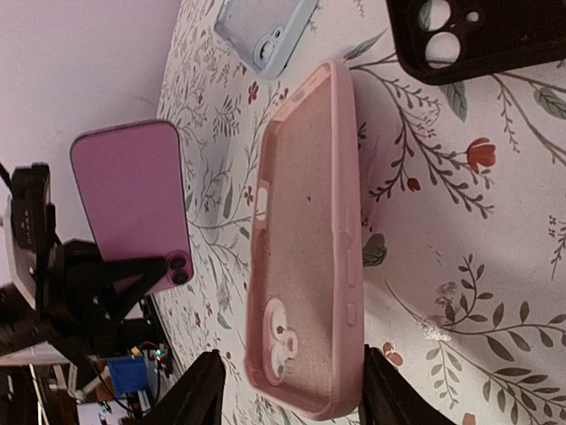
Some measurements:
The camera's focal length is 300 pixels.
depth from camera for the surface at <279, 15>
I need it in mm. Looks like 184 millimeters.
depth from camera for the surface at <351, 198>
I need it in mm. Looks like 97 millimeters.
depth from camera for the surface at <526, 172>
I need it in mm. Looks like 75 millimeters.
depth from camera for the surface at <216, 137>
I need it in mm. Looks like 274 millimeters.
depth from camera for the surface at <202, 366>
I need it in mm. Looks like 80 millimeters.
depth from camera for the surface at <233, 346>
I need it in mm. Looks like 244 millimeters.
